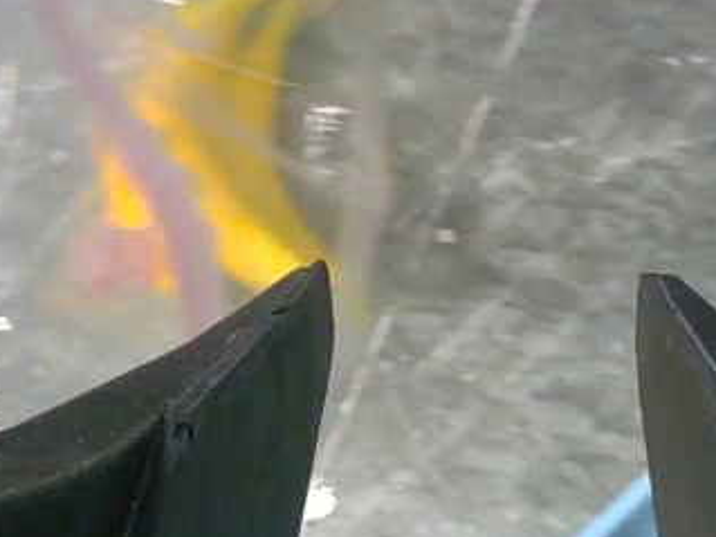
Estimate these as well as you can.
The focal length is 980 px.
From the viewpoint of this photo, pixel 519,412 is 40.2 centimetres away.
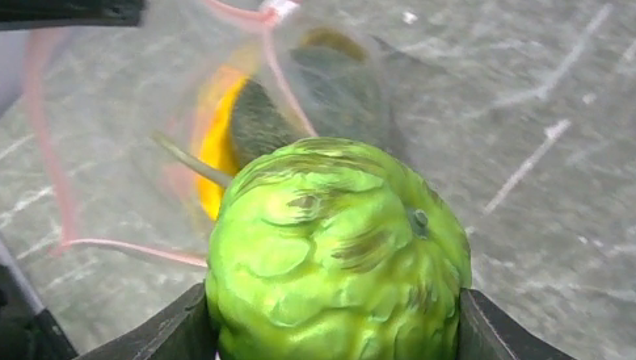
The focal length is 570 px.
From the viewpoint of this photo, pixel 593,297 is 38.2 centimetres away.
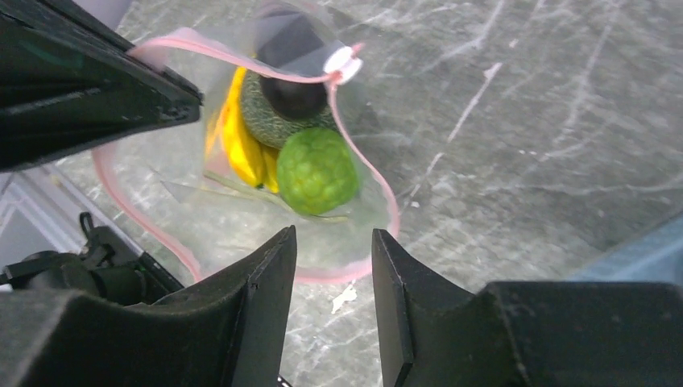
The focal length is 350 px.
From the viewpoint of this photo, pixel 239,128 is 35.6 centimetres away.
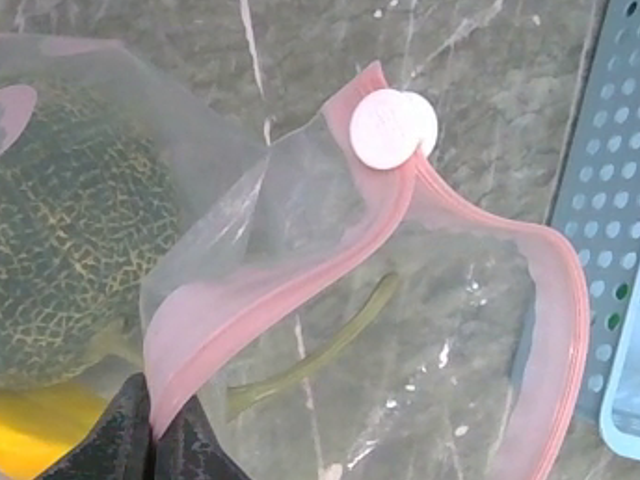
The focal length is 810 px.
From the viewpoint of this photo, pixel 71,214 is 25.0 centimetres away.
